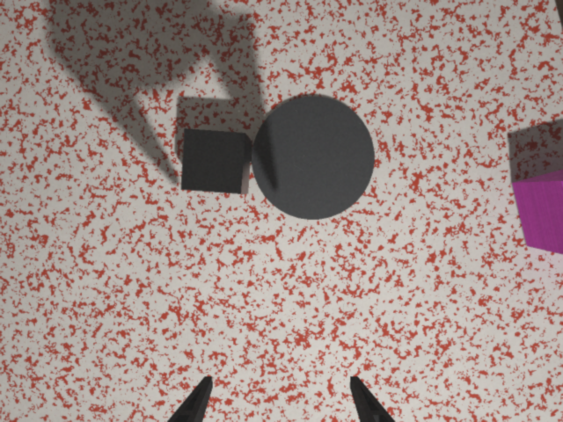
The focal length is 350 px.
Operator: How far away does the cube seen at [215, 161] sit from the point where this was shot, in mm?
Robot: 235
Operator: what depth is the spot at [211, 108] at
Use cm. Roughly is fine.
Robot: 27
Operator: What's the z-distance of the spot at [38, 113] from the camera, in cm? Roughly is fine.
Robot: 28
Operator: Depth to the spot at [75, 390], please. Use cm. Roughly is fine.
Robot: 29
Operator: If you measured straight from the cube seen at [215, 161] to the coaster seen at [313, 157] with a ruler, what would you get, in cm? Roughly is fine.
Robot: 8
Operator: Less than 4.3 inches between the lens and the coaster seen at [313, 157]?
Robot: no
